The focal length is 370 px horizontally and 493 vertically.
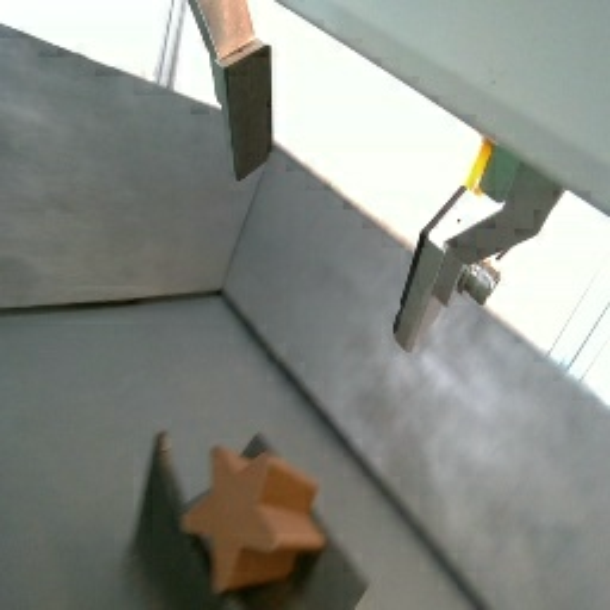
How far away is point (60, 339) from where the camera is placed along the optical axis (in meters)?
0.343

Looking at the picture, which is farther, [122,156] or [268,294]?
[268,294]

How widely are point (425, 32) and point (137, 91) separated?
1.507 ft

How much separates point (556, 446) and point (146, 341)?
0.420 meters

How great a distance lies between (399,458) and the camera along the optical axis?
15.12 inches

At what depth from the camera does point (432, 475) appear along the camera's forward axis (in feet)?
1.221

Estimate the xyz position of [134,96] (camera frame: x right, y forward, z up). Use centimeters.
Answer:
(-19.5, 44.3, 19.0)

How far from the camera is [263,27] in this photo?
0.747 metres

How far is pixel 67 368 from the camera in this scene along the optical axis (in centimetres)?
32.4

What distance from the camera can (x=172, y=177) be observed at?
0.471 m

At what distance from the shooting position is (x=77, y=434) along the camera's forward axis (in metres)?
0.284

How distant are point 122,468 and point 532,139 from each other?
0.981 feet

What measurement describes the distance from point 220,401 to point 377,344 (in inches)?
7.36

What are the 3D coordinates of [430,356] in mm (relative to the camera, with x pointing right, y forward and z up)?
(150, 422, -41)

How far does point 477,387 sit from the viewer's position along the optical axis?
1.310 ft

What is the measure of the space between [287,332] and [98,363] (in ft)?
0.697

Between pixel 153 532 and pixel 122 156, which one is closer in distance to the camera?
pixel 153 532

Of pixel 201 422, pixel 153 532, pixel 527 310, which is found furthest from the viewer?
pixel 527 310

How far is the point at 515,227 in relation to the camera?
0.089 meters

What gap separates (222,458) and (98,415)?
6.34 inches

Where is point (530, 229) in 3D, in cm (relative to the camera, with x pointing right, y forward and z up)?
(5.5, 8.7, 1.4)

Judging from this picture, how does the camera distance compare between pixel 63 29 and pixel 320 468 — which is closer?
pixel 320 468

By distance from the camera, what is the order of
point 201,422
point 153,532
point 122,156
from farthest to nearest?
point 122,156 > point 201,422 > point 153,532
